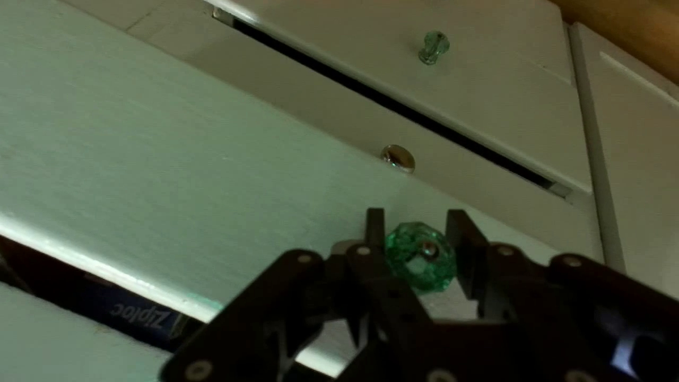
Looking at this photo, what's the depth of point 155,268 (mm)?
Around 147 mm.
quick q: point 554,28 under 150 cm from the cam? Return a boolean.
True
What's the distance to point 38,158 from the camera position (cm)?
It's about 15.4 cm away.
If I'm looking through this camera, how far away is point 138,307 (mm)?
Looks like 233 mm.
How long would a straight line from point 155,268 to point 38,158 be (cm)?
Estimated: 6.5 cm.
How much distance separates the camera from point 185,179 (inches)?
It's 6.7 in away.
